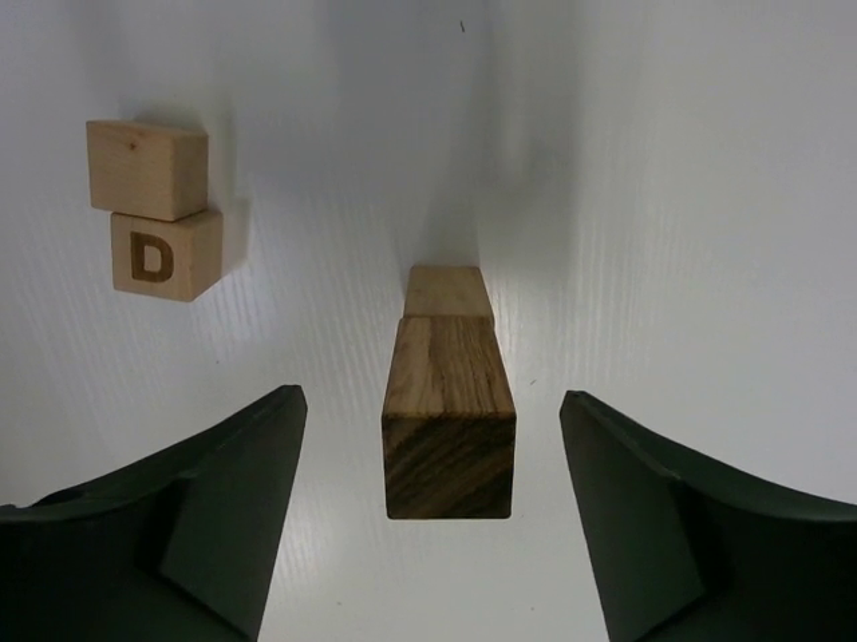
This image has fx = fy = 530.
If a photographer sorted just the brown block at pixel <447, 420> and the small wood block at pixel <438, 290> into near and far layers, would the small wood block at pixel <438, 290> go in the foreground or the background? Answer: the background
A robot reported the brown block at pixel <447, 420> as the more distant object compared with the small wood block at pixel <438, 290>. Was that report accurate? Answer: no
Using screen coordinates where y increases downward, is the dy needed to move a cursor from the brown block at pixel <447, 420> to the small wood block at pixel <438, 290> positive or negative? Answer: negative
